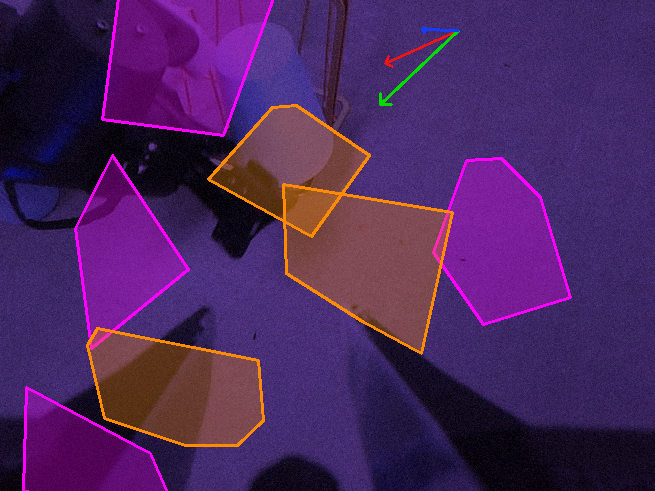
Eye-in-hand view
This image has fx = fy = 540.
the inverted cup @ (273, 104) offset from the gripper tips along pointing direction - 25.8 centimetres
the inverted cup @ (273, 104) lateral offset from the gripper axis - 0.9 centimetres left
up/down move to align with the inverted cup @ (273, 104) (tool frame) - 0.9 centimetres up
